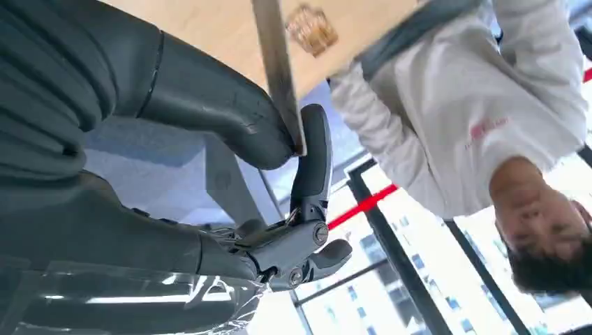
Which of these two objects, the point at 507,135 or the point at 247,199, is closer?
the point at 507,135

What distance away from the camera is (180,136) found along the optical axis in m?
1.756

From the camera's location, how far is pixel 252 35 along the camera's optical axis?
0.458 meters

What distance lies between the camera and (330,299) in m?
3.576

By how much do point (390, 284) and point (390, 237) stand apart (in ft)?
1.684

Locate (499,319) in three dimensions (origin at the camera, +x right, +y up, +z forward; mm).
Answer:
(1828, -1355, 2695)

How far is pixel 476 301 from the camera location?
2.811 m

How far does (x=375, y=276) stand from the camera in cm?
338.6

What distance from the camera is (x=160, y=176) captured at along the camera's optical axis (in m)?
2.000

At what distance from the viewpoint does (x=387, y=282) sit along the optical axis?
10.874 ft

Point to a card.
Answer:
[278,70]

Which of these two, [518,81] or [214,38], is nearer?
[214,38]

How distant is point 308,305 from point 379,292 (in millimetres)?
893

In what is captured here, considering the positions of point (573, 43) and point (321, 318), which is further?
point (321, 318)

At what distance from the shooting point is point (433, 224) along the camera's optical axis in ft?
10.345

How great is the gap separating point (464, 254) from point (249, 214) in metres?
2.592

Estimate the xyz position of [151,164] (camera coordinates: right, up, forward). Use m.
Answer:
(-0.898, 0.034, 1.858)

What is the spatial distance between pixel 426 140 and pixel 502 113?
19.3 centimetres
